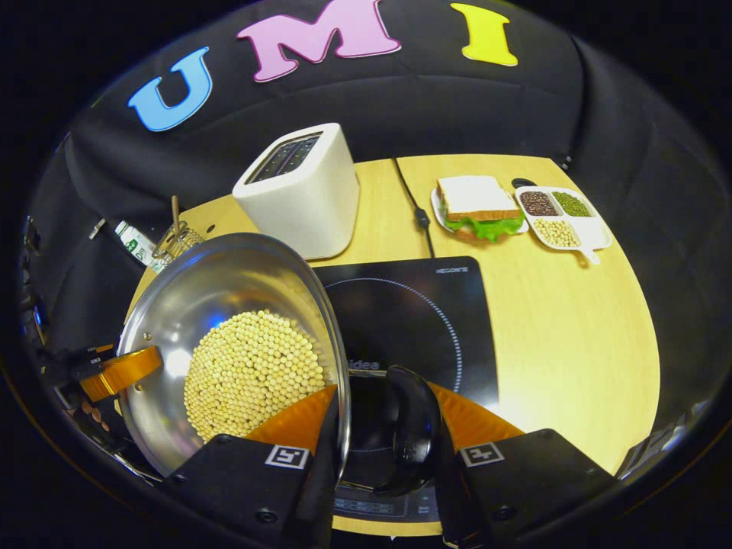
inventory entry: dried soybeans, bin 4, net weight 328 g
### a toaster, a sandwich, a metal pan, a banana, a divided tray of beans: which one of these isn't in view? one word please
banana

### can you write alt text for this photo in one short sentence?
a robot gripper holds a metal pan of pale round beans over a wooden table with a toaster, cooktop and sandwich.

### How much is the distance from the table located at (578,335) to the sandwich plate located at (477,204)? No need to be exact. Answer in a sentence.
The distance of the table located at (578,335) from the sandwich plate located at (477,204) is about 0.24 m.

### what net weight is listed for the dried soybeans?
328 g

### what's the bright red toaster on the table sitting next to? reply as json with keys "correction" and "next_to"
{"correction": "the toaster is white, not red", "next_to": "a black cooktop"}

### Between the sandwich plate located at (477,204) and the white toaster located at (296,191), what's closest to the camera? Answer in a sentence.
Of the white toaster located at (296,191) and the sandwich plate located at (477,204), the one nearer the lens is the white toaster.

